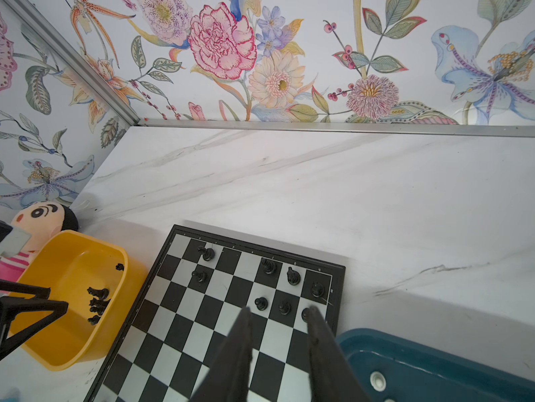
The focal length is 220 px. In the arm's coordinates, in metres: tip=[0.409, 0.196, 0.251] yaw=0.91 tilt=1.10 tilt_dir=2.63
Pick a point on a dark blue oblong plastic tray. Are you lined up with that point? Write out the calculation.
Dark blue oblong plastic tray: pixel (426, 374)
Going straight down, the gripper lands at: (327, 343)
Gap right in the image: about 0.102 m
Gap up in the image: about -0.028 m
Image right, in the arm's axes = (cos(yaw), sin(yaw)) = (cos(0.91), sin(0.91)) = (0.614, 0.790)
Image up, in the arm's axes = (-sin(yaw), cos(yaw)) = (-0.790, 0.614)
Move = gap right * image right + gap up * image up = 0.102 * (0.614, 0.790) + (-0.028) * (-0.790, 0.614) = (0.085, 0.063) m
New position = tip + move = (0.409, 0.196) + (0.085, 0.063) = (0.494, 0.259) m
Length of the move = sqrt(0.085^2 + 0.063^2) = 0.106 m
Lined up (within 0.02 m)? 0.106 >= 0.02, so no
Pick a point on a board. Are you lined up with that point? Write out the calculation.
Board: pixel (183, 313)
Going straight down, the gripper lands at: (327, 343)
Gap right in the image: about -0.205 m
Gap up in the image: about 0.039 m
Image right, in the arm's axes = (cos(yaw), sin(yaw)) = (cos(0.91), sin(0.91)) = (0.614, 0.790)
Image up, in the arm's axes = (-sin(yaw), cos(yaw)) = (-0.790, 0.614)
Move = gap right * image right + gap up * image up = -0.205 * (0.614, 0.790) + 0.039 * (-0.790, 0.614) = (-0.157, -0.138) m
New position = tip + move = (0.409, 0.196) + (-0.157, -0.138) = (0.252, 0.058) m
Length of the move = sqrt((-0.157)^2 + (-0.138)^2) = 0.209 m
Lined up (within 0.02 m)? 0.209 >= 0.02, so no
